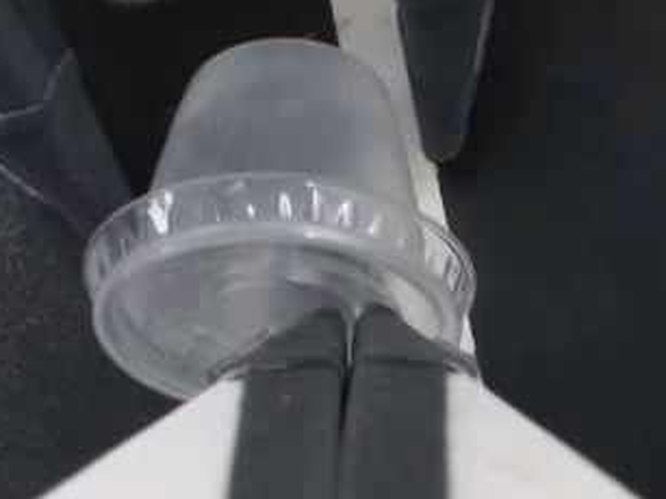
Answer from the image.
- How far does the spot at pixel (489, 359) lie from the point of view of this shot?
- 18.1 centimeters
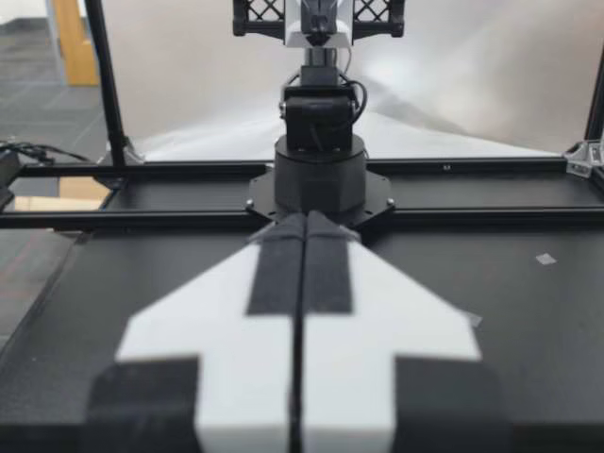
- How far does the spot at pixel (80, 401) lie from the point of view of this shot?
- 53.4 centimeters
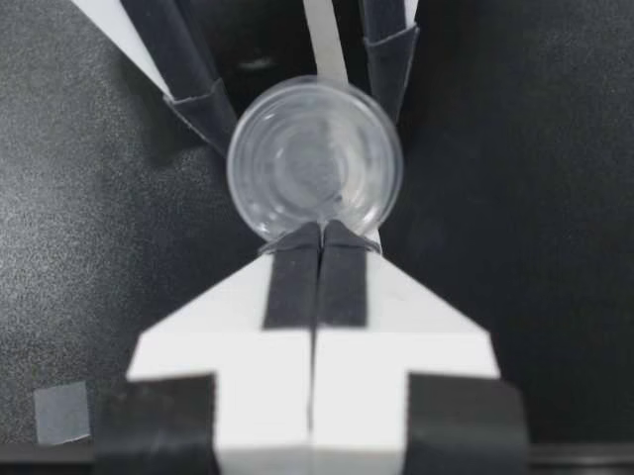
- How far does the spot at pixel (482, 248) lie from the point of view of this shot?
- 18.4 centimeters
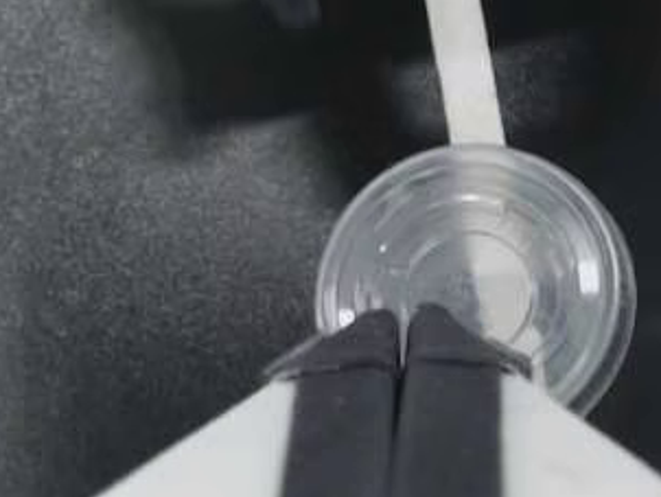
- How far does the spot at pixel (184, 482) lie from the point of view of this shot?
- 8.1 centimeters
